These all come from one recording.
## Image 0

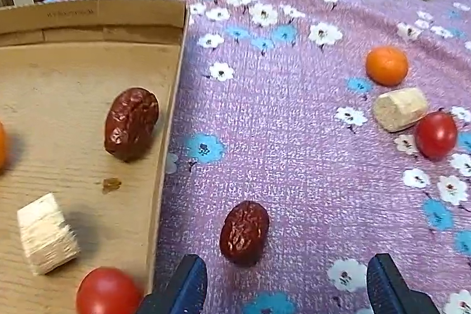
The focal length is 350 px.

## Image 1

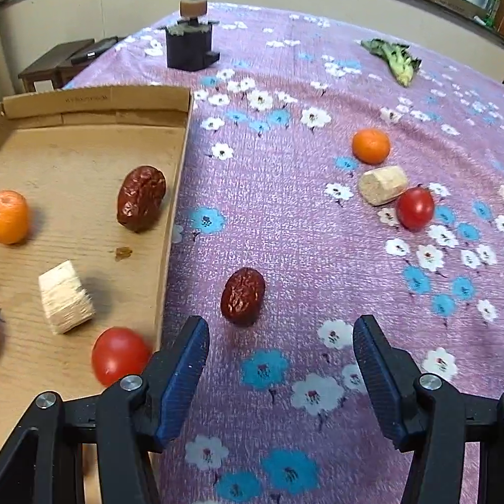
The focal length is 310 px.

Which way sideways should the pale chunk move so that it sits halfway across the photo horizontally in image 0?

Left

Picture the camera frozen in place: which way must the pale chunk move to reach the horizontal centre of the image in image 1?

Left

